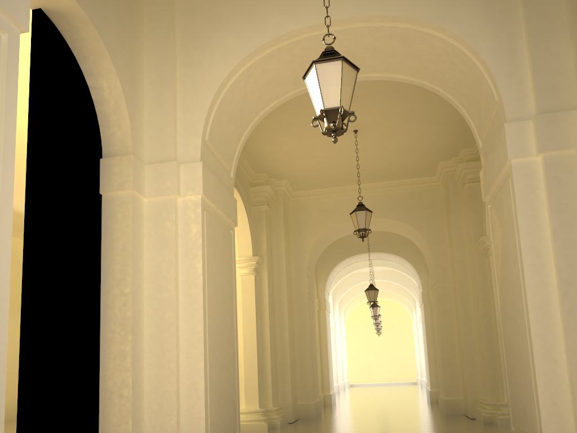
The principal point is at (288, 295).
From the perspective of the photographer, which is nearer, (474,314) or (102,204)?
(102,204)

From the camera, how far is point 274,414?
484 inches

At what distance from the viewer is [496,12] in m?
5.69

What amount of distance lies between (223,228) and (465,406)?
29.7 feet

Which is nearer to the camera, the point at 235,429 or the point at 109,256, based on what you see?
the point at 109,256

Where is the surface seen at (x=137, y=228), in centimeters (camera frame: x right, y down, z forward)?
(-180, -80, 590)

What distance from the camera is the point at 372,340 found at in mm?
40038

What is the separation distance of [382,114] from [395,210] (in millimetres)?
4210

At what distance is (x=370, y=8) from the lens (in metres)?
6.00

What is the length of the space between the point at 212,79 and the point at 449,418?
32.4ft

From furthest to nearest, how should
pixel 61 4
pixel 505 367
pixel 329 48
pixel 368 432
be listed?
pixel 368 432 > pixel 505 367 > pixel 61 4 > pixel 329 48

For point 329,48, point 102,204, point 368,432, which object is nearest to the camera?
point 329,48

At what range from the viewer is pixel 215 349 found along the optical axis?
20.4 ft

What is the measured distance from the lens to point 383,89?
942 centimetres

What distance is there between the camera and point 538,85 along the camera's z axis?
5.39 metres

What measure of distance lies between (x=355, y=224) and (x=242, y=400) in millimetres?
5261

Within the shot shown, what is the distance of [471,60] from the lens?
5.90m

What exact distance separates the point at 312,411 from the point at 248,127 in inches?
341

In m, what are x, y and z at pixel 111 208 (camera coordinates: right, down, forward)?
(-2.09, -1.02, 5.85)

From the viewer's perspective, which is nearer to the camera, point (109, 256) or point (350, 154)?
point (109, 256)

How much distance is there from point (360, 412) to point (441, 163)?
299 inches

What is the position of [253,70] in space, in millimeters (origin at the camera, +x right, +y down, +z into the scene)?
(-461, -2982, 6558)

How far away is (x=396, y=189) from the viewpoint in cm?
1417
